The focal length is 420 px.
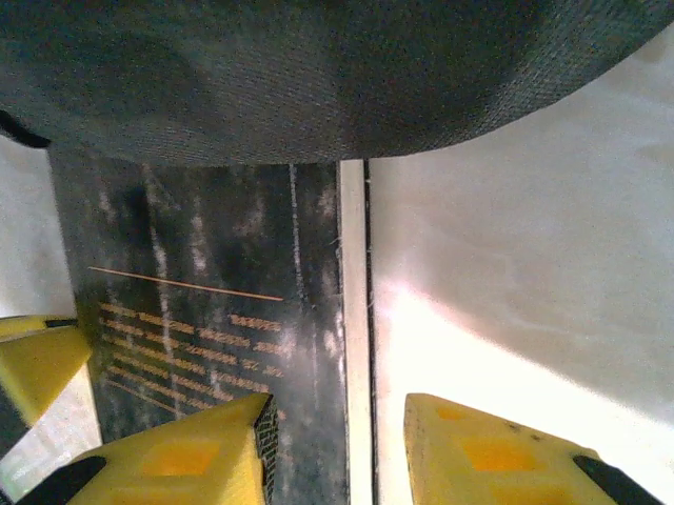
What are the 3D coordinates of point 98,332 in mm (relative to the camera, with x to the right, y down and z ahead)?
(-108, 34, 186)

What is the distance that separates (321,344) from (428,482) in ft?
0.181

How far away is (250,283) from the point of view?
0.130 metres

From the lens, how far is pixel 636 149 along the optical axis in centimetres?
8.4

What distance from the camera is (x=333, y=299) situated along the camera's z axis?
0.116 meters

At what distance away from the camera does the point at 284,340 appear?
12.7cm

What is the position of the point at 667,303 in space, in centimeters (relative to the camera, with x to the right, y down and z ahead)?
(7.0, 1.0, 8.7)

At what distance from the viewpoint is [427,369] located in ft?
0.390

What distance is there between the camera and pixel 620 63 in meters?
0.083

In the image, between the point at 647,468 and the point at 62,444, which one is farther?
the point at 62,444

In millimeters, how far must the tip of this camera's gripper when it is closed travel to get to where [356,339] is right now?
30

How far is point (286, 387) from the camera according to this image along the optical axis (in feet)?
0.429

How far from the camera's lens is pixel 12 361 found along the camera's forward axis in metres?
0.151

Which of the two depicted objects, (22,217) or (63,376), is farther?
(22,217)

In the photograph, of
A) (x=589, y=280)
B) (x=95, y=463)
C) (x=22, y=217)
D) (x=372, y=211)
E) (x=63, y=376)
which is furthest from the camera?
(x=22, y=217)

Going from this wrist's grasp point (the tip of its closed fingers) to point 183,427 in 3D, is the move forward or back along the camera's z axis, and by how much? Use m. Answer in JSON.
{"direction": "back", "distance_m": 0.020}

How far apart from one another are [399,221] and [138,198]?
9.7 cm

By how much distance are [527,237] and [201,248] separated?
99 millimetres

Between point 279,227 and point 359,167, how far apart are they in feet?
0.093

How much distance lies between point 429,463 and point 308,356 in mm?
60

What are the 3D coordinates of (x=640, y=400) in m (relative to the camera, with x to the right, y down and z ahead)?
(0.069, 0.032, 0.093)

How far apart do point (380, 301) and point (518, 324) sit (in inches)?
1.49

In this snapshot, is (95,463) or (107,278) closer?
(95,463)

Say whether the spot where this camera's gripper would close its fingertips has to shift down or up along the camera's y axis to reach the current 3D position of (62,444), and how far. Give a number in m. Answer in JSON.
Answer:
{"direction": "down", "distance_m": 0.084}

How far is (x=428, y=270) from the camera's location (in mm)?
113

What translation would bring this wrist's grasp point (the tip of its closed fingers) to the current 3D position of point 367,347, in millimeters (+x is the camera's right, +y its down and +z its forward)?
(8, -8, 32)

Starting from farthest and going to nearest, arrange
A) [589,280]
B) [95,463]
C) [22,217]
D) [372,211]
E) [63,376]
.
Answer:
[22,217] > [63,376] > [372,211] > [589,280] > [95,463]
